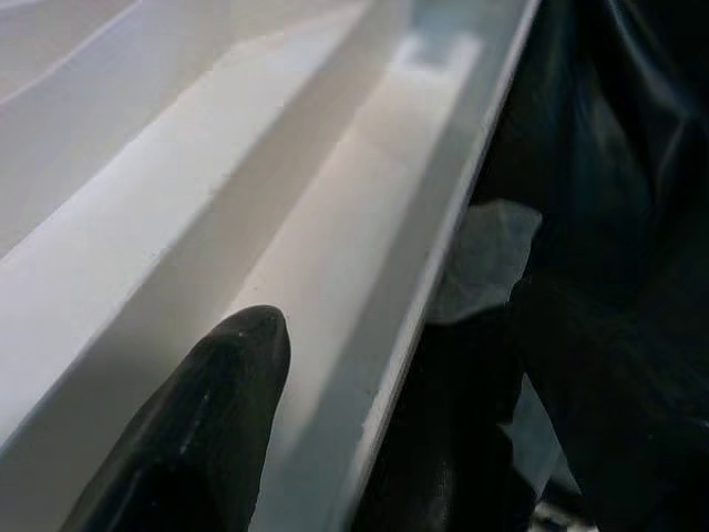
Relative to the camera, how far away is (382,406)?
4.02 inches

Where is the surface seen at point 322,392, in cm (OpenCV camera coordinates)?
(-1.0, 3.2, 11.1)

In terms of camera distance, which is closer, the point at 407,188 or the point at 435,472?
the point at 435,472

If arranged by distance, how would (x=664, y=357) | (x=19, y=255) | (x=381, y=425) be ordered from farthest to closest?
(x=19, y=255)
(x=381, y=425)
(x=664, y=357)

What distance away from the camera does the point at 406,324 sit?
115 mm

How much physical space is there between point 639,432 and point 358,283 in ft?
0.286

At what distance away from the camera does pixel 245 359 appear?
0.072 metres

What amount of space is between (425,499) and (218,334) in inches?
2.38

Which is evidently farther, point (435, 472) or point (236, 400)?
point (435, 472)

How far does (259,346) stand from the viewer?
3.09 inches

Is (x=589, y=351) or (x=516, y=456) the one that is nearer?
(x=589, y=351)

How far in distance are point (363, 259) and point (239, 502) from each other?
0.085 meters

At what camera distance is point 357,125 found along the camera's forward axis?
0.180 meters

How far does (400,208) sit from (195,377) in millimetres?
101

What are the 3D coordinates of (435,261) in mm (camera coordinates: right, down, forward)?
(21, -1, 125)

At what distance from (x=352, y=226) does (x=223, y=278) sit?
1.79 inches

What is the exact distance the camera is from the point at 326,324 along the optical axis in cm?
12.8

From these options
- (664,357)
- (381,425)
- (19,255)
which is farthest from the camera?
(19,255)

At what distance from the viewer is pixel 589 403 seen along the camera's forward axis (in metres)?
0.071

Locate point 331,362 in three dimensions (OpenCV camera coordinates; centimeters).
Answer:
(-0.8, 2.6, 11.8)

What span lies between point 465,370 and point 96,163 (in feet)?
0.474

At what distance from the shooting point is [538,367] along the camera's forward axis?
8.9 cm

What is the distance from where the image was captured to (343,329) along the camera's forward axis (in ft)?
0.411
